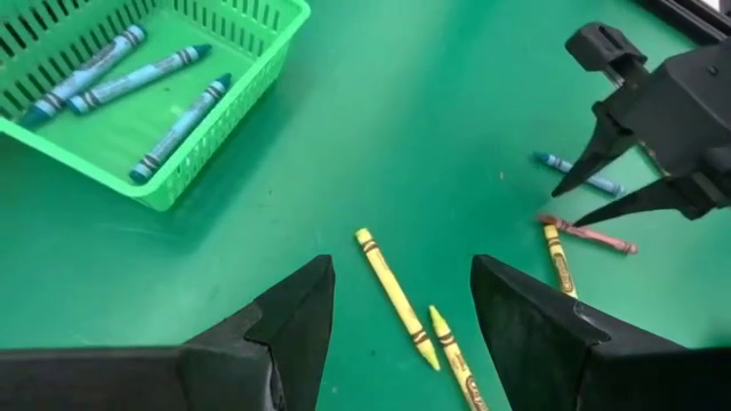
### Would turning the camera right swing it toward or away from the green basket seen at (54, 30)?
away from

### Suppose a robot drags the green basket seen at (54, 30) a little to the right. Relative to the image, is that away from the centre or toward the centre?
toward the centre

